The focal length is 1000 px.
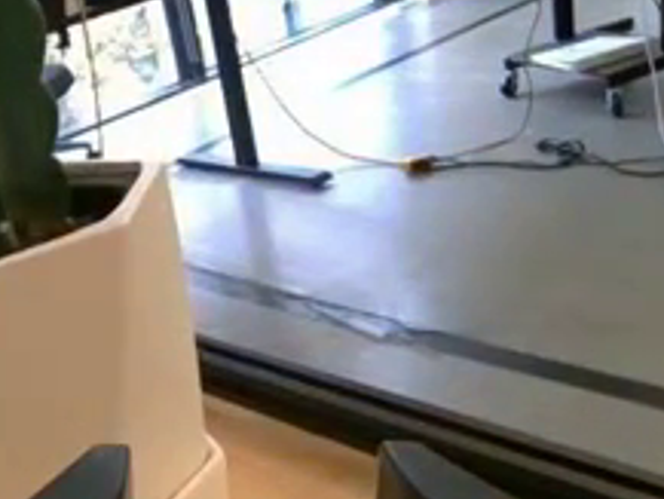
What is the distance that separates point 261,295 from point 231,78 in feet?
3.775

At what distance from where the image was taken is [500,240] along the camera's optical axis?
2.854 meters

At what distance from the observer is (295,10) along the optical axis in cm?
521.4

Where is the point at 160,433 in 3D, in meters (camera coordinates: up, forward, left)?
(-0.067, 0.357, 0.063)

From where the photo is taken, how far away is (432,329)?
243.1cm

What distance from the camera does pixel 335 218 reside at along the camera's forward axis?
10.468 feet

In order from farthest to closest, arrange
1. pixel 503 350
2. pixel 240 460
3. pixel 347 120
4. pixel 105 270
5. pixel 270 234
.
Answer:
pixel 347 120 > pixel 270 234 > pixel 503 350 > pixel 240 460 > pixel 105 270

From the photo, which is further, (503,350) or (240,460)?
(503,350)

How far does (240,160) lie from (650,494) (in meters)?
3.328

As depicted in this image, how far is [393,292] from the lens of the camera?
2.641 m

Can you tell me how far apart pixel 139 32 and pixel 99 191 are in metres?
4.217

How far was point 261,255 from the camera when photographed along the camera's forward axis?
3.015 m

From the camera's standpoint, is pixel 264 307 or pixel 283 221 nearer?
pixel 264 307

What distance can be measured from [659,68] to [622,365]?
227.7 centimetres

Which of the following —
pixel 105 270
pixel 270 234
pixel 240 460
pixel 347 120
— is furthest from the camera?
pixel 347 120

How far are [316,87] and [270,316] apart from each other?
213.2cm

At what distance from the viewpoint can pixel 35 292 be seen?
30.3cm

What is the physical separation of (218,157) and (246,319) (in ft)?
4.512

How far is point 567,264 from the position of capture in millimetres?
2651

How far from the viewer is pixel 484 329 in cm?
239.7

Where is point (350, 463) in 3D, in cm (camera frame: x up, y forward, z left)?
(-8.9, 41.8, -0.7)

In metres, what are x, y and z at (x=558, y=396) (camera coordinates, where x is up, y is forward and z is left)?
(-0.299, 2.093, -0.445)

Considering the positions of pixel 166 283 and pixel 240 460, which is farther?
pixel 240 460
